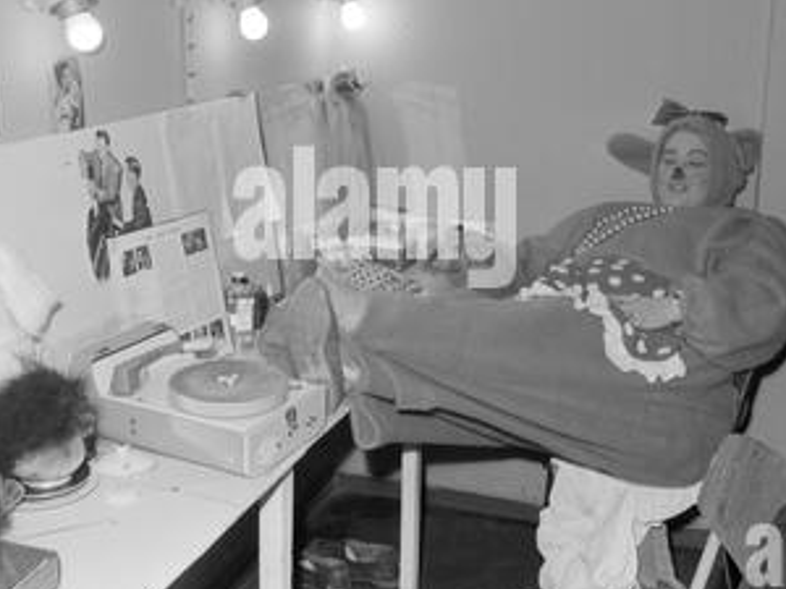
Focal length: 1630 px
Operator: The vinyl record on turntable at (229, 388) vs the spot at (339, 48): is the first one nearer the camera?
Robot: yes
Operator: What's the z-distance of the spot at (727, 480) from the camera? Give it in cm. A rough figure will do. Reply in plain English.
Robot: The camera sees the spot at (727, 480) at a depth of 236 cm.
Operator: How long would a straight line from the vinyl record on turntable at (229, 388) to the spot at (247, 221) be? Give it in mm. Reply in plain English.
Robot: The distance of the vinyl record on turntable at (229, 388) from the spot at (247, 221) is about 670 mm.
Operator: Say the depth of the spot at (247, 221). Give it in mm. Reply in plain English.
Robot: From where the picture was taken, the spot at (247, 221) is about 3199 mm away.
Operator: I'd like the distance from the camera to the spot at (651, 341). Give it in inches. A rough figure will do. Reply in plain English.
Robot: From the lens, the spot at (651, 341) is about 113 in away.
